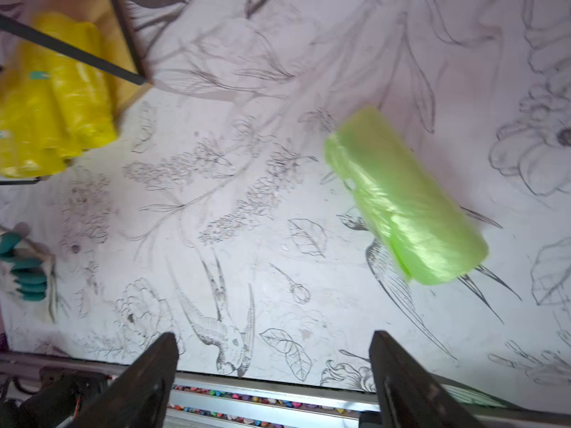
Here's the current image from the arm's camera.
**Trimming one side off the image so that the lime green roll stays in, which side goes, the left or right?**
left

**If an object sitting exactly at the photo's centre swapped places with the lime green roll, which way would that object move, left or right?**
right

